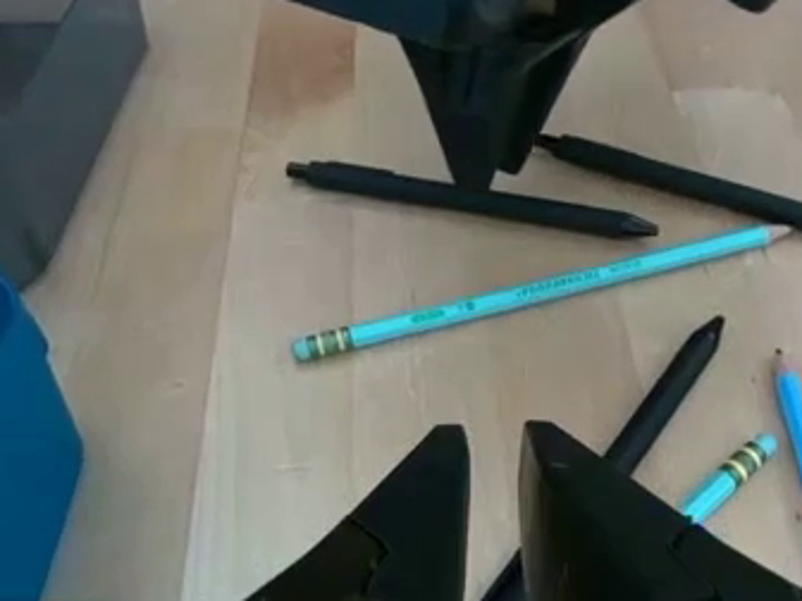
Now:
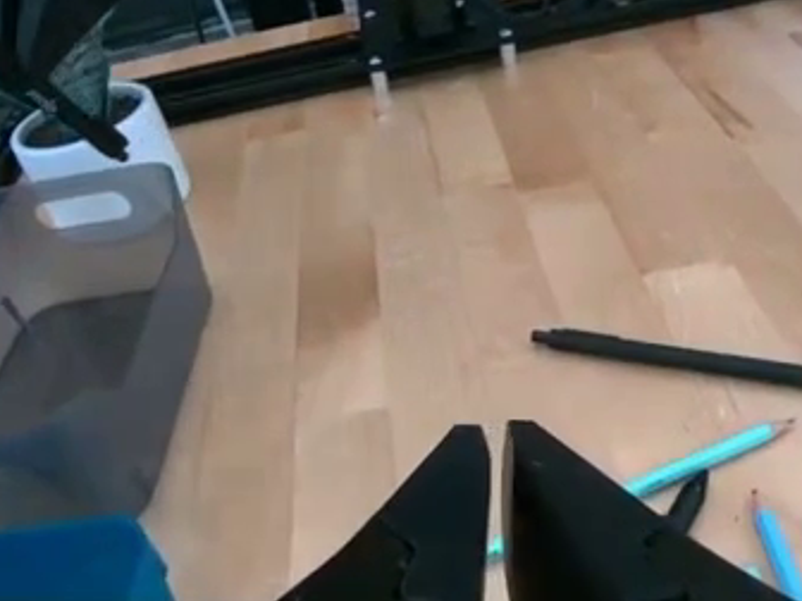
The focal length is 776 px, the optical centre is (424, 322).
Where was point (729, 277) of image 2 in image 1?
[774, 107]
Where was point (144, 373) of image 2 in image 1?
[45, 105]
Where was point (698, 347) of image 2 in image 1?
[730, 180]
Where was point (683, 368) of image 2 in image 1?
[711, 201]
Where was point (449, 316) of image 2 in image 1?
hidden
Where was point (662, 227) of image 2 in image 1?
[702, 40]
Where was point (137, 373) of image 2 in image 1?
[35, 102]
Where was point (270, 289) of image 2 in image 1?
[221, 43]
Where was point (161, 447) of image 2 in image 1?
[63, 206]
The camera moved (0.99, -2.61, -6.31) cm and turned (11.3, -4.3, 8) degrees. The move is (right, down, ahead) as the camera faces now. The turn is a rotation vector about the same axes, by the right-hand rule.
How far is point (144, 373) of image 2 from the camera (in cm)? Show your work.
In image 1: (45, 105)
Lens distortion: small
With the camera's turn undone = (45, 105) rotated by (-11.3, 4.3, -8) degrees = (110, 314)
Disparity in y = 314 - 373 = -59 px
Pixels from centre = 314 - 322 = -8 px
Depth = (focal length * move down - pixels from centre * move ahead) / disparity = (776 * (-2.61) - (-8) * (-6.31)) / (-59) = (-2025.36 - 50.48) / (-59) = -2075.84 / (-59) = 35.2 cm
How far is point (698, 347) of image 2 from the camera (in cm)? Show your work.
In image 1: (730, 180)
Lens distortion: small
With the camera's turn undone = (730, 180) rotated by (-11.3, 4.3, -8) degrees = (779, 287)
Disparity in x = 779 - 698 = 81 px
Pixels from centre = 779 - 424 = 355 px
Depth = (focal length * move right - pixels from centre * move ahead) / disparity = (776 * 0.99 - 355 * (-6.31)) / 81 = (768.24 - (-2240.05)) / 81 = 3008.29 / 81 = 37.1 cm
